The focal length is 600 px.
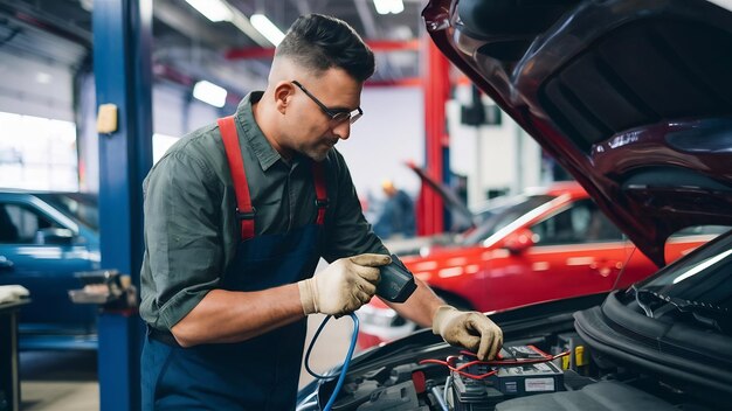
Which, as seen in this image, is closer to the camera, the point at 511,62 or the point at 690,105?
the point at 690,105

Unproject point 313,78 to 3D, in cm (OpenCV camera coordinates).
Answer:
(-13, -33, 155)

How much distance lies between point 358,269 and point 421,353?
25.9 inches

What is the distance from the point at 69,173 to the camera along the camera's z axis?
13.5 feet

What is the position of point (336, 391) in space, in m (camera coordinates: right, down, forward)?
(-0.07, 0.44, 1.42)

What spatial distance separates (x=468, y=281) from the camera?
3992 mm

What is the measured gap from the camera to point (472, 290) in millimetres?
3982

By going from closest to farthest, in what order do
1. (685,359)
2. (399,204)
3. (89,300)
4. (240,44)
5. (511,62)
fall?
(685,359) < (511,62) < (89,300) < (399,204) < (240,44)

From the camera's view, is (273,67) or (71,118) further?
(71,118)

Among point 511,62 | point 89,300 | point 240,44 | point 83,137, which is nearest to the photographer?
point 511,62

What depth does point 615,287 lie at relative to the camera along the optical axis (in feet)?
7.09

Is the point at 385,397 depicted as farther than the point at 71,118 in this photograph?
No

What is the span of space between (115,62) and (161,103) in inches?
496

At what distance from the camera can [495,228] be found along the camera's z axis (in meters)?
4.34

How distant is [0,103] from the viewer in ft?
8.47

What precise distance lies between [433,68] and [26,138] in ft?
20.6

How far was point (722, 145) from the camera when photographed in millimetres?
1255

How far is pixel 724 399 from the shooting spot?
1.17 metres

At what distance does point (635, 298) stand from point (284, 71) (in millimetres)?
1184

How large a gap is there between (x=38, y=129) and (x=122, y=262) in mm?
992

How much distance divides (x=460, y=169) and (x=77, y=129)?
766cm

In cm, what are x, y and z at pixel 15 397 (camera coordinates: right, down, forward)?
(-156, 86, 269)

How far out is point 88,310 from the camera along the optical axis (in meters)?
4.09
